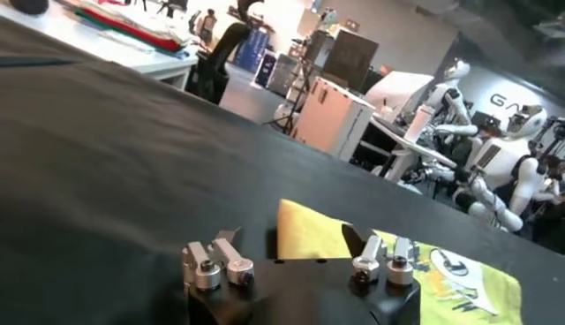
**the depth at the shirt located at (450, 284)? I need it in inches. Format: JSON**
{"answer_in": 11.0}

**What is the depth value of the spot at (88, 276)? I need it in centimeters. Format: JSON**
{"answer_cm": 17.0}

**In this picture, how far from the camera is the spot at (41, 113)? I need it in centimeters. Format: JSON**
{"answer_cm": 29.8}

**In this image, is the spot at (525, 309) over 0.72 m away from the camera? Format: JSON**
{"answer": false}

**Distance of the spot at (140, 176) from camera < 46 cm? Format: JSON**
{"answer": true}

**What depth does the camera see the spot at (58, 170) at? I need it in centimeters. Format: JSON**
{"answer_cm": 23.7}

